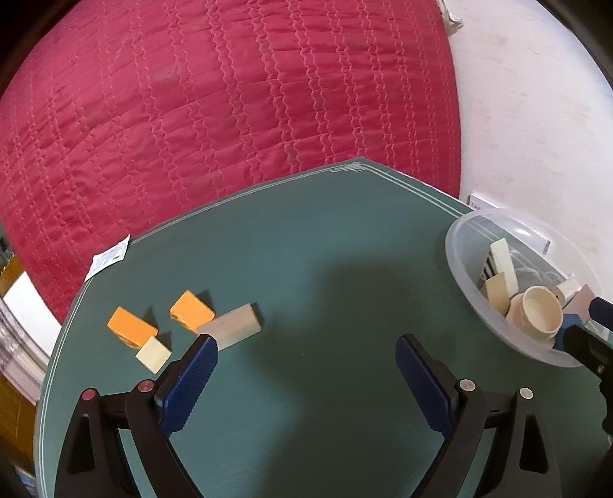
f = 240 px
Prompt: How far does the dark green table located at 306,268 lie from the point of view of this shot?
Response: Looks like 26.8 cm.

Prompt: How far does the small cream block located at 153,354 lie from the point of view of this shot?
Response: Looks like 19.0 cm.

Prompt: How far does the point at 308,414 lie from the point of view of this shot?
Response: Looks like 14.5 cm.

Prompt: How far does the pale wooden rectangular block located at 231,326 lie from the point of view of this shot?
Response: Looks like 20.3 cm.

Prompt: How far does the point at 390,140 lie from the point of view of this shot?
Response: Looks like 60.8 cm.

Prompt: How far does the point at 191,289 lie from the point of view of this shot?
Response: Looks like 27.9 cm.

